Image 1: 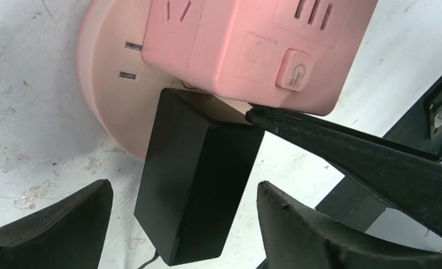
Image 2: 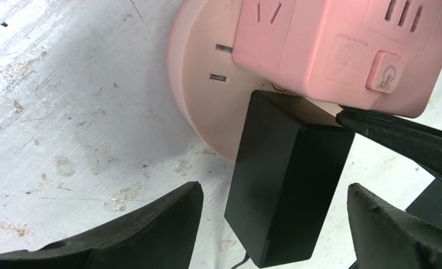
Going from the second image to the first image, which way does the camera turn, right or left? Right
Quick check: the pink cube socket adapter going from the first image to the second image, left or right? Right
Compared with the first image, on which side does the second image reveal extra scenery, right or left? Left
